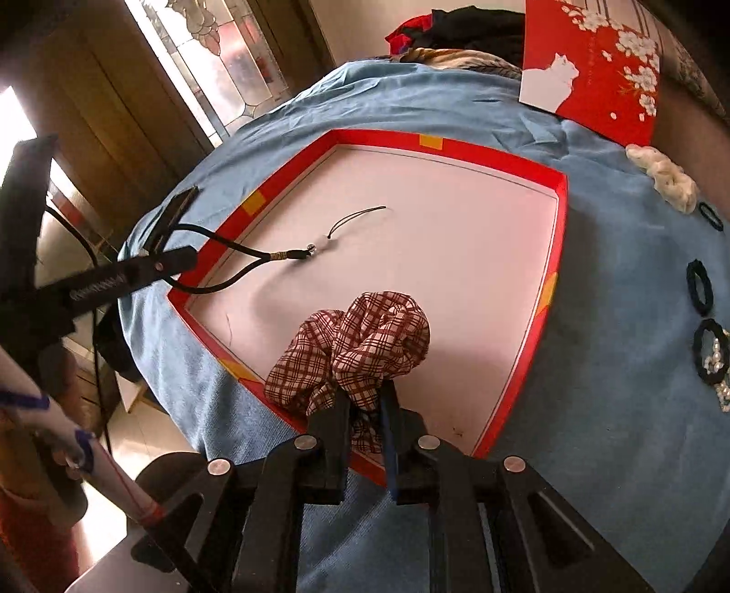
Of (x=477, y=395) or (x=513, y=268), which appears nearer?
(x=477, y=395)

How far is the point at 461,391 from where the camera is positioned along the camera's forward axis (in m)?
0.14

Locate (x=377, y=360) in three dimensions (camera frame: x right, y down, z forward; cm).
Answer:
(0.6, 1.7, 10.3)

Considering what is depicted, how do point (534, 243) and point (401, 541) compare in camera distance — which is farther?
point (534, 243)

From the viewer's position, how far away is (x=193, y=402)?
189 mm

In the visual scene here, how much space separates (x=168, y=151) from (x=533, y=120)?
92.2cm

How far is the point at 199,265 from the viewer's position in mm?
224

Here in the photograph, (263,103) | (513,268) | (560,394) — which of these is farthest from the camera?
(263,103)

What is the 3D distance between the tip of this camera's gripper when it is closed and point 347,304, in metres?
0.07

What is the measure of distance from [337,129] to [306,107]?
0.886 feet

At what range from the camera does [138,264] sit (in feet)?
0.33

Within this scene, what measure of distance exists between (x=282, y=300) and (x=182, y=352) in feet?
0.37

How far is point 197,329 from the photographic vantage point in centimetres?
19.7

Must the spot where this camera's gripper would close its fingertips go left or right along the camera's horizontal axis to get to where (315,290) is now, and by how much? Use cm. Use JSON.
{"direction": "left", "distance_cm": 3.3}

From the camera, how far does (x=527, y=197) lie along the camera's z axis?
19.7 centimetres

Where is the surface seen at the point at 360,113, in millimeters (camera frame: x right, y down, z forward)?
(-1, -321, 364)

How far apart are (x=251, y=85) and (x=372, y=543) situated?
1.13 metres

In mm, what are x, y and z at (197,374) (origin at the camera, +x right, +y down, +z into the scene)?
(-132, 48, 196)

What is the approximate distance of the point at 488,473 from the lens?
64 mm

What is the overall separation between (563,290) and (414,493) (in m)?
0.17

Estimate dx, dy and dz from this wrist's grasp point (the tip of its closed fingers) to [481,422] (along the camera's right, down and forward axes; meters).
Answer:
(0.062, 0.020, 0.000)

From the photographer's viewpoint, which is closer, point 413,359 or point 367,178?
point 413,359

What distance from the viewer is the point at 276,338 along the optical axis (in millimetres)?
185

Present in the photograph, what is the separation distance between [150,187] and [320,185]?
0.75 m

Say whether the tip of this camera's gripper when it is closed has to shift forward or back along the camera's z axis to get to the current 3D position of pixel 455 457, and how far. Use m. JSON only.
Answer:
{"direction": "back", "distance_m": 0.060}

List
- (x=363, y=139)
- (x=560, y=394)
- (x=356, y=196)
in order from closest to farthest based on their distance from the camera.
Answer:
1. (x=560, y=394)
2. (x=356, y=196)
3. (x=363, y=139)

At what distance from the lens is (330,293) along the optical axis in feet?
0.63
